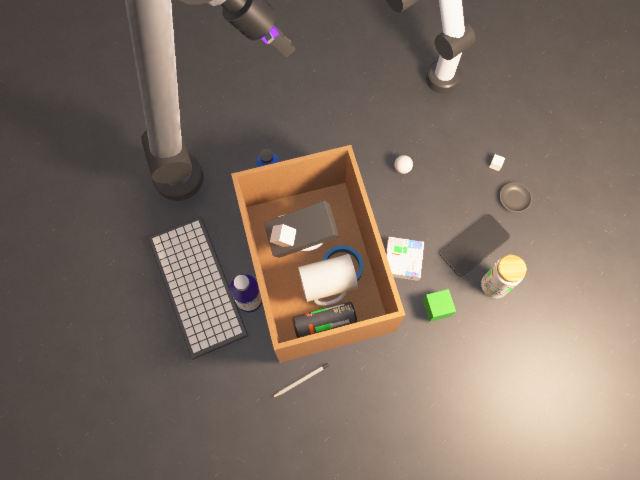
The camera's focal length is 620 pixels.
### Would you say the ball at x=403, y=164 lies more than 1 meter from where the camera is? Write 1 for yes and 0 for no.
1

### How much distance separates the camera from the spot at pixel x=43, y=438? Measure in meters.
Somewhere near 1.28 meters.

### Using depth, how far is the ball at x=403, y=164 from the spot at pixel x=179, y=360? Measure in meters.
The distance is about 0.67 meters.

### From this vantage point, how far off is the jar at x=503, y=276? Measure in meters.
Roughly 1.25 meters.

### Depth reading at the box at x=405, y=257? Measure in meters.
Maybe 1.38 meters.

